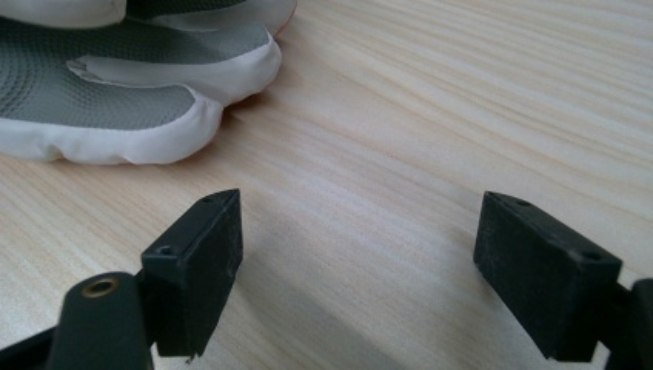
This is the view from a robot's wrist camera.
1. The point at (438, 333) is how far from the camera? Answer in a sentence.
The depth of the point at (438, 333) is 9.5 centimeters.
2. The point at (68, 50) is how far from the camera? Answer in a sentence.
The depth of the point at (68, 50) is 10.7 centimeters.
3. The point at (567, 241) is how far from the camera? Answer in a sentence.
The depth of the point at (567, 241) is 6.3 centimeters.
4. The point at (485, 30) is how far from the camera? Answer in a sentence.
The depth of the point at (485, 30) is 15.3 centimeters.
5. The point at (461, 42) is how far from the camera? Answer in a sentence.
The depth of the point at (461, 42) is 15.0 centimeters.
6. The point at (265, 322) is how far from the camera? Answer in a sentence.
The depth of the point at (265, 322) is 9.7 centimeters.
